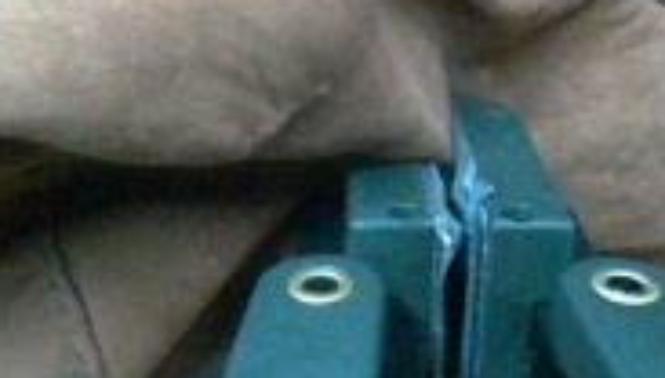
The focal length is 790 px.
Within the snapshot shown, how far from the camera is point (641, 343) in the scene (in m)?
0.07

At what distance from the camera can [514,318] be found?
0.08m

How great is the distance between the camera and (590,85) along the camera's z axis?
0.12 m

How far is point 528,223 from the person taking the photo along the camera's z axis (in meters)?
0.08

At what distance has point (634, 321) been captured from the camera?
0.07 m

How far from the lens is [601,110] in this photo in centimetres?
11.5

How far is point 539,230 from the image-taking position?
8.0cm
